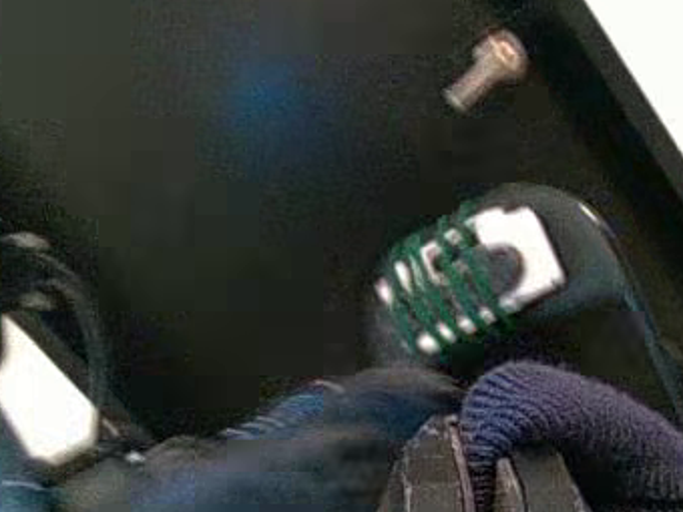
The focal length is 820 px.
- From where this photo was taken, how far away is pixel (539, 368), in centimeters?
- 9.9 centimeters
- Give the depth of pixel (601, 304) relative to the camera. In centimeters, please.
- 88.3 centimeters
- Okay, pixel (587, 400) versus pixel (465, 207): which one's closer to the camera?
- pixel (587, 400)
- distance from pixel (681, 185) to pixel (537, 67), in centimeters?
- 22.5 centimeters
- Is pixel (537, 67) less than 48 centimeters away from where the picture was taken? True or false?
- false
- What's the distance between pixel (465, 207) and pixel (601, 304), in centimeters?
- 21.5 centimeters
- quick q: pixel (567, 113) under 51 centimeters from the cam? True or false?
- false
